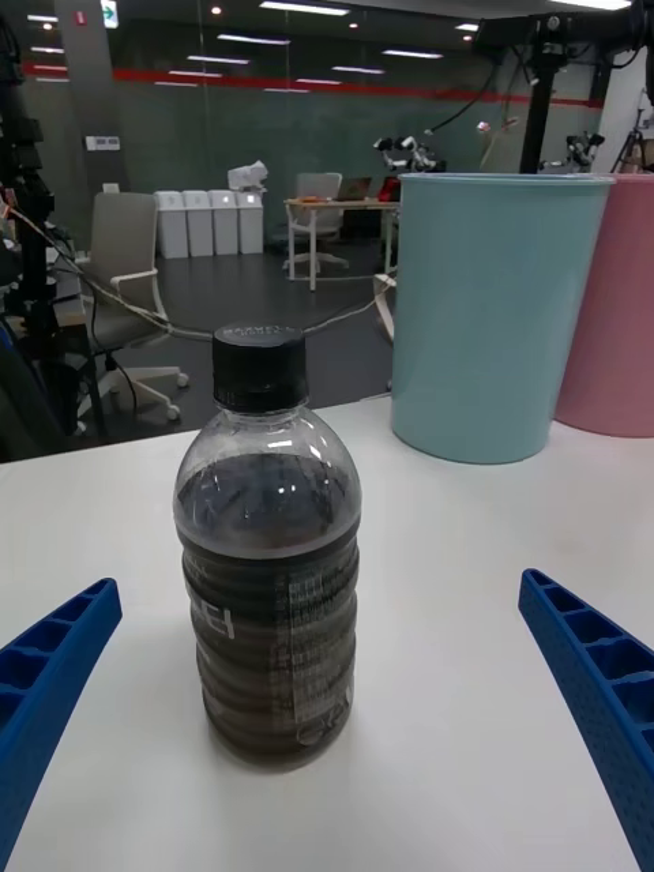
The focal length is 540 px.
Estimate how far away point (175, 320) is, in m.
3.880
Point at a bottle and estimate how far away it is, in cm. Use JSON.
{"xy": [266, 515], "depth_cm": 16.7}
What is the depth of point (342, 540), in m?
0.183
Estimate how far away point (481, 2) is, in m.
5.954
